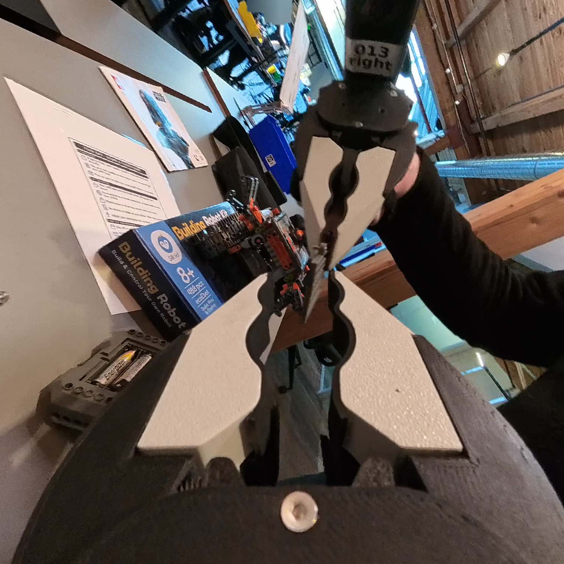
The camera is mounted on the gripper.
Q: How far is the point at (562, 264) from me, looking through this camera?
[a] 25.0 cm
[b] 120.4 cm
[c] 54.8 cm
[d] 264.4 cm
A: [d]
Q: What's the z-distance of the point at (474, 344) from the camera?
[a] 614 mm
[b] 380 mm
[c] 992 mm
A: [b]
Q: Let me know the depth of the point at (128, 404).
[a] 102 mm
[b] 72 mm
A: [b]
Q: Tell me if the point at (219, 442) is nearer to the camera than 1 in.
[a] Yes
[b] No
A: [b]
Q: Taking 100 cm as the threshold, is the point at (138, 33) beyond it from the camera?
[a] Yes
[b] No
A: [b]
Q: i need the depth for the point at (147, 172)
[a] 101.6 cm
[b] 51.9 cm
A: [b]
